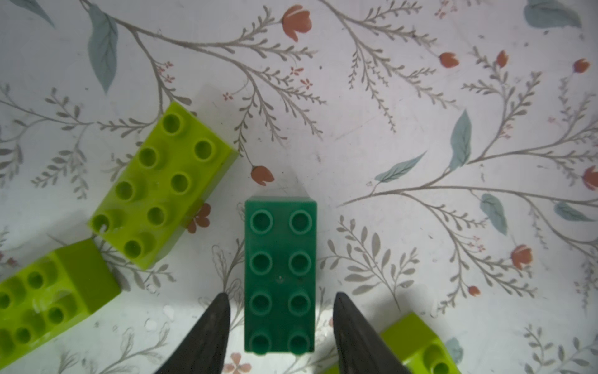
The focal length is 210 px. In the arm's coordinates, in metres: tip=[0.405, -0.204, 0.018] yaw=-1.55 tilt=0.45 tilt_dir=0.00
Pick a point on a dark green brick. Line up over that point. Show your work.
Dark green brick: pixel (280, 258)
Going straight down, the gripper lands at: (284, 303)
Offset right in the image ≈ -0.002 m
Offset up in the image ≈ 0.022 m
Image right, in the arm's axes = (cos(yaw), sin(yaw)) = (cos(-1.55), sin(-1.55)) = (0.021, -1.000)
Image up, in the arm's axes = (-sin(yaw), cos(yaw)) = (1.000, 0.021)
Move = offset right · image right + offset up · image up = -0.002 · (0.021, -1.000) + 0.022 · (1.000, 0.021) = (0.022, 0.002) m
Target = tip + move = (0.405, -0.204) + (0.022, 0.002) = (0.427, -0.202) m
Length of the move = √(0.022² + 0.002²) = 0.022 m
Lined up to begin with (within 0.02 m)? 0.022 ≥ 0.02, so no
